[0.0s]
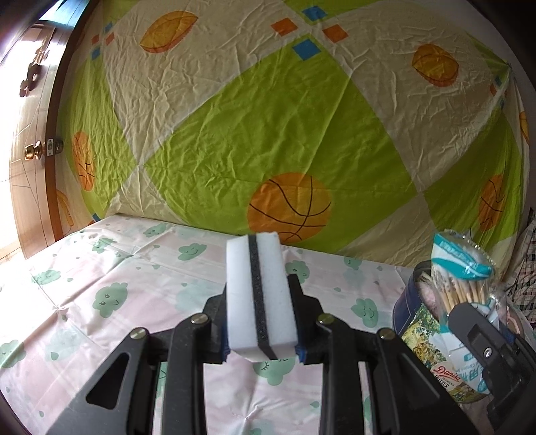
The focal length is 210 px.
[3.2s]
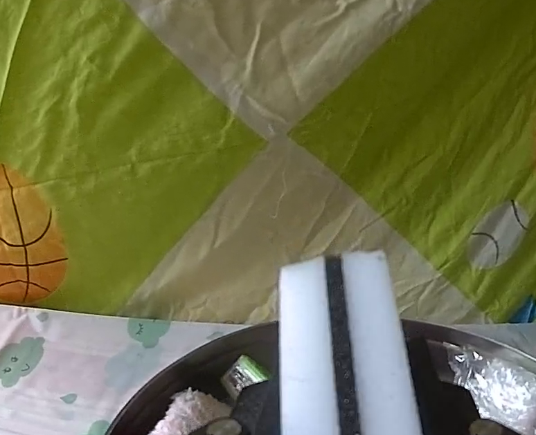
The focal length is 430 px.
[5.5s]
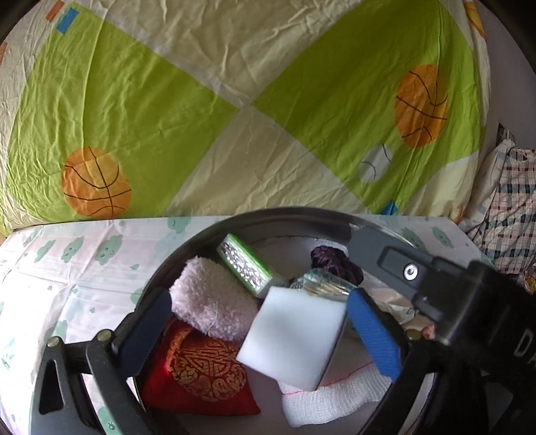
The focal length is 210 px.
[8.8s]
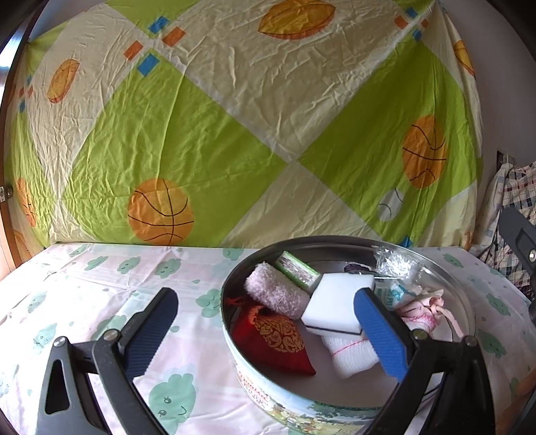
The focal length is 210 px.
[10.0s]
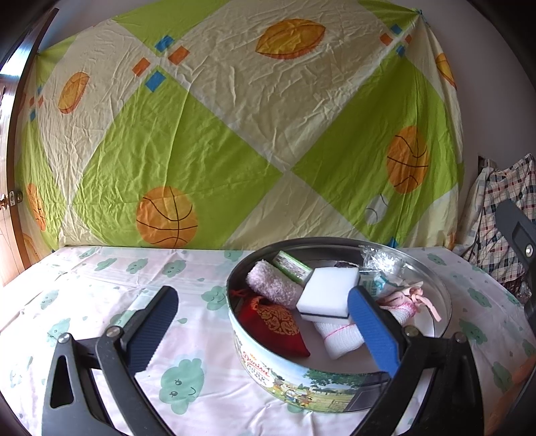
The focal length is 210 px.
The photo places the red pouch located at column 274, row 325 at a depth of seven inches.
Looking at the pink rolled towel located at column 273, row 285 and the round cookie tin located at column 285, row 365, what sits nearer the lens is the round cookie tin.
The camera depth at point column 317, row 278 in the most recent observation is eight inches.
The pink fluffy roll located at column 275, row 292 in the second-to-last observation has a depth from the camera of eight inches.
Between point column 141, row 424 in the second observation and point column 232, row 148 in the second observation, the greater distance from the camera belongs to point column 232, row 148 in the second observation.
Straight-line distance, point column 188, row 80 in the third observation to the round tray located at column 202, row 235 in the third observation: seven inches.
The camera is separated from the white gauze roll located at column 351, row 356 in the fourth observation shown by five inches.
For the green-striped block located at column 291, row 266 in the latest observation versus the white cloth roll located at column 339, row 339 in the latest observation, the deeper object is the green-striped block.
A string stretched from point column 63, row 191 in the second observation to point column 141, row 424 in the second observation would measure eight inches.
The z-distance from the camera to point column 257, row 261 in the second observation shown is fourteen inches.
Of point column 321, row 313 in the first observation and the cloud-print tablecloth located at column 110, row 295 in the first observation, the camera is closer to point column 321, row 313 in the first observation.
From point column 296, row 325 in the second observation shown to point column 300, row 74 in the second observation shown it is nine inches.
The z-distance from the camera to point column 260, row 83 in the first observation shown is eleven inches.
